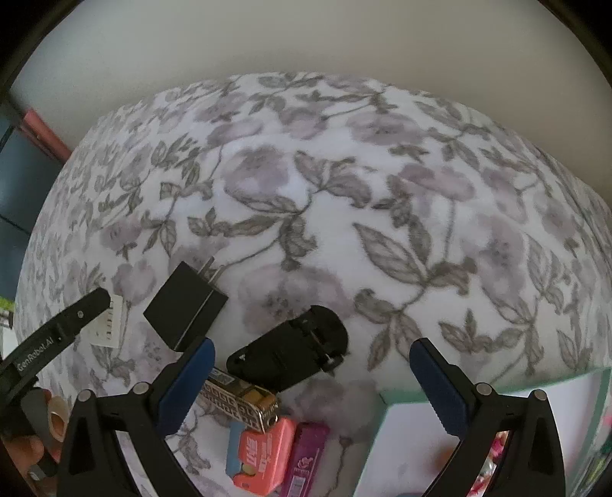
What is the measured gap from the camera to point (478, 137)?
6.93 inches

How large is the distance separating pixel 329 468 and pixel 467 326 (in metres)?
0.137

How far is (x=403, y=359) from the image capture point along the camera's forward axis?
0.440 feet

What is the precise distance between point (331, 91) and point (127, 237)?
27.6cm

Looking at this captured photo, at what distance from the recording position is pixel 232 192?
0.583 feet

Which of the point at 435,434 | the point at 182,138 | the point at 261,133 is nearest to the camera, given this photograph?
the point at 435,434

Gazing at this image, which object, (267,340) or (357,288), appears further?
(357,288)

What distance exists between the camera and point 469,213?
143mm

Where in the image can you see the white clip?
(105, 323)

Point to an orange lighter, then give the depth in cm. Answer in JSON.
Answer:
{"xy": [260, 455], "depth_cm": 10.8}

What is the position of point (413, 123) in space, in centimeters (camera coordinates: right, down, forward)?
(10.4, -14.6, 18.7)

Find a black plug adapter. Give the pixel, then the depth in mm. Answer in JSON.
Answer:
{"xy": [186, 306], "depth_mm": 134}

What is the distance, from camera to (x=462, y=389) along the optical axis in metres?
0.062

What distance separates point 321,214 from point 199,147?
0.544 feet

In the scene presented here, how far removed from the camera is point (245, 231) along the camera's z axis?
0.567 ft

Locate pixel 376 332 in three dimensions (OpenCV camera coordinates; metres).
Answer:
(0.042, 0.040, 0.141)

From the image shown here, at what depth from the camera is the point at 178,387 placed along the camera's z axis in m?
0.068

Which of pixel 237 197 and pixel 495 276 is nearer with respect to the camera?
pixel 495 276

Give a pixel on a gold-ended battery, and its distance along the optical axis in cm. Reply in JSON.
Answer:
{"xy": [241, 401], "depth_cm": 10.0}

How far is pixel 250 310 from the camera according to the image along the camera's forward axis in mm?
155

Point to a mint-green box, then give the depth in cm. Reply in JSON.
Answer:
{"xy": [386, 398], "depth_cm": 11.5}

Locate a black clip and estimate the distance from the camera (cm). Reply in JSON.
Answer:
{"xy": [291, 352], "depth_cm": 12.0}

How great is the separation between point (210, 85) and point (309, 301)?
0.365m
